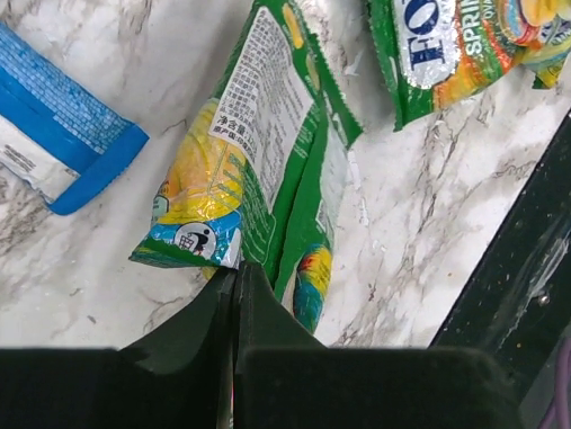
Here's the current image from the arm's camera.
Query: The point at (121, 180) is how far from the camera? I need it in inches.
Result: 9.5 inches
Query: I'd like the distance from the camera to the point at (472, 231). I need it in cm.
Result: 34.2 centimeters
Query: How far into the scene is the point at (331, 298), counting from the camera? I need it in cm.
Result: 31.0 centimeters
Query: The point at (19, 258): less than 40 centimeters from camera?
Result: yes
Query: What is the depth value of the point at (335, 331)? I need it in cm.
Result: 31.7 centimeters
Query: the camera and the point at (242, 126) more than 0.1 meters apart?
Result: yes
